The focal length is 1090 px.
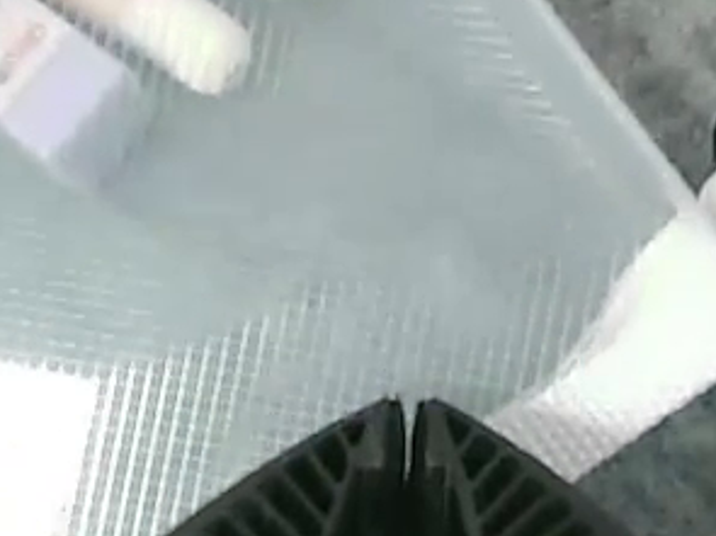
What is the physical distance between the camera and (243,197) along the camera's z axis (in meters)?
0.151

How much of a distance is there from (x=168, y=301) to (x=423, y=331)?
35 millimetres

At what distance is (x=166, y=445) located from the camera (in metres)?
0.149

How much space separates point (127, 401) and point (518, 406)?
5.3 centimetres

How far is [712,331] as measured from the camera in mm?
130

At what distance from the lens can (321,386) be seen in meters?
0.146

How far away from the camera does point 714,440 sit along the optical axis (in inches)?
5.55

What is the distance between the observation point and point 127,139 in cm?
15.2

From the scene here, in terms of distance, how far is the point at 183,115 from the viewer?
15.2 cm

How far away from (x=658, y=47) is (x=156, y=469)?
0.089 meters

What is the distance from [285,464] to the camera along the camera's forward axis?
11.7 cm

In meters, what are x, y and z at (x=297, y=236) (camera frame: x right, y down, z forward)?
(-0.008, -0.004, 0.150)

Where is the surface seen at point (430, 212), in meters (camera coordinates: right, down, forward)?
(0.010, -0.007, 0.146)

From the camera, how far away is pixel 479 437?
4.74 inches

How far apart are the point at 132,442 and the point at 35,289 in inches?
0.98

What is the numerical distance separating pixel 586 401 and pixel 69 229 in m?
0.073

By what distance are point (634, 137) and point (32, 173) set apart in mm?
81

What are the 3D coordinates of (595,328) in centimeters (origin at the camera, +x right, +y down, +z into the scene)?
(3.0, 0.8, 13.7)
